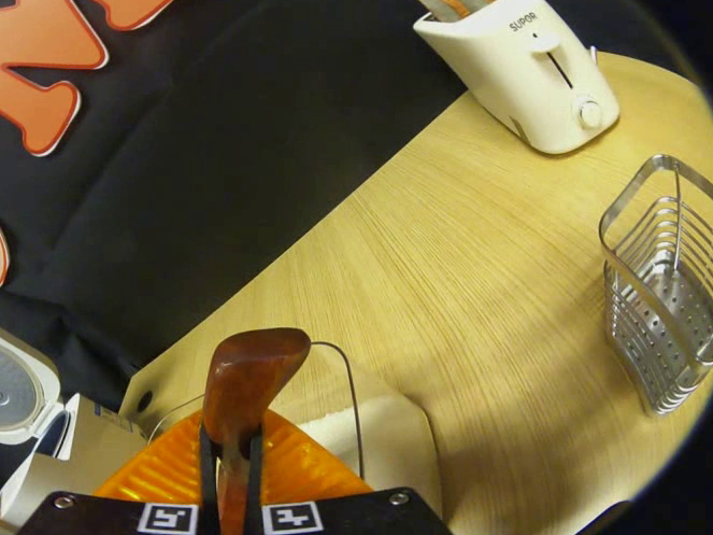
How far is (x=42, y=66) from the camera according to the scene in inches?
8.48

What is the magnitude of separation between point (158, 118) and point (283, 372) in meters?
0.404

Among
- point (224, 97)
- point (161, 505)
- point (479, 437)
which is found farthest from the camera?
point (224, 97)

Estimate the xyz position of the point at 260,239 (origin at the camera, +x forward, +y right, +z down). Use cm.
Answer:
(52.0, -14.8, -5.0)

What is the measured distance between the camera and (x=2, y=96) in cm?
20.7

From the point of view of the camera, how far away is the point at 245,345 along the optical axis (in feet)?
0.301

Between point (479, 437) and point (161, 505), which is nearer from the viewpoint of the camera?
point (161, 505)

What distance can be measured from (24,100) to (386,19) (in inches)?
19.55

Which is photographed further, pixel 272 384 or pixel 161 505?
pixel 272 384

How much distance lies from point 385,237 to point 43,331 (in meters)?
0.659

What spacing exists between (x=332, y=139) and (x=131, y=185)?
28.8 centimetres

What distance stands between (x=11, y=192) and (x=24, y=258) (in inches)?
5.69

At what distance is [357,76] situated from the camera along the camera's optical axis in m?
0.398

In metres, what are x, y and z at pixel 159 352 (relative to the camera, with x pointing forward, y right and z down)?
(0.601, -0.389, 0.205)

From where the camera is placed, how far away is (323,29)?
1.109 feet

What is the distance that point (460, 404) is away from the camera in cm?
24.5

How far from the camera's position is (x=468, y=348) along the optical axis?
276 mm

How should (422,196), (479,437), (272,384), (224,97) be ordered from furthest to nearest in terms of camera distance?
(422,196), (224,97), (479,437), (272,384)

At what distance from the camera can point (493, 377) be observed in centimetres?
24.4

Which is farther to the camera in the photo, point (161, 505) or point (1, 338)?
point (1, 338)

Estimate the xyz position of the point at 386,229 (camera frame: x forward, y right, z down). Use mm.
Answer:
(443, 40, -53)

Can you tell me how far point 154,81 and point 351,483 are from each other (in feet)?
1.490

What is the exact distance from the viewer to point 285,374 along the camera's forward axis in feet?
0.317
